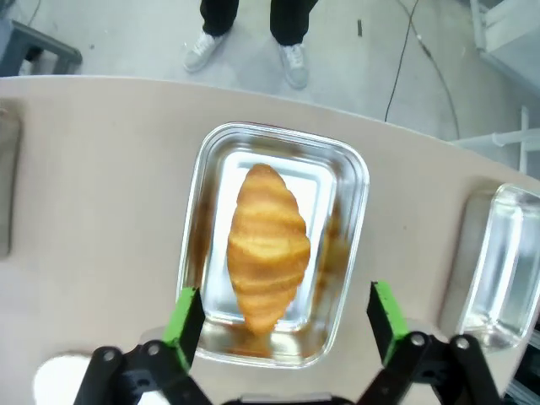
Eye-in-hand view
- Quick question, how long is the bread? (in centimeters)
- 12.9 centimeters
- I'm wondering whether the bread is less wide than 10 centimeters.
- Yes
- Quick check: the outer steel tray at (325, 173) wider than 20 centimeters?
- No
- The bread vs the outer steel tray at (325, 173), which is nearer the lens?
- The bread
